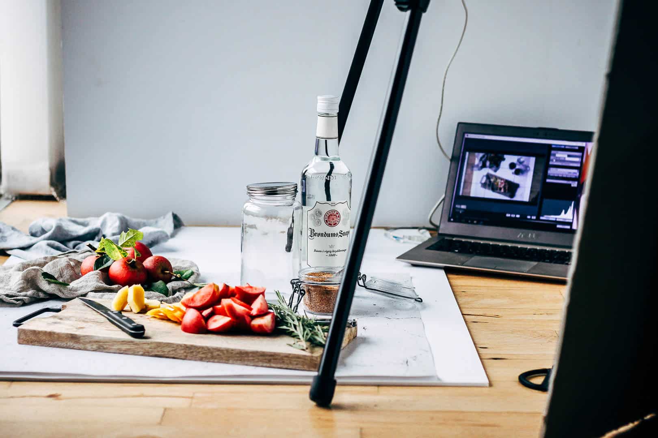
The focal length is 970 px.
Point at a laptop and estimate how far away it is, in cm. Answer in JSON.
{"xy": [509, 201], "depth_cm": 164.6}
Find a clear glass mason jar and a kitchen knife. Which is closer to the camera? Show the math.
Clear glass mason jar: at (270, 236), depth ~ 134.0 cm
Kitchen knife: at (116, 318), depth ~ 115.9 cm
Compare the depths: 115.9 < 134.0
Closer to the camera: kitchen knife
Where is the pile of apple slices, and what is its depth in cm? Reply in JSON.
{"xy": [221, 310], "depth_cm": 115.1}
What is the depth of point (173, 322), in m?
1.18
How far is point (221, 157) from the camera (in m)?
1.83
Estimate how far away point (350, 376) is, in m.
1.08
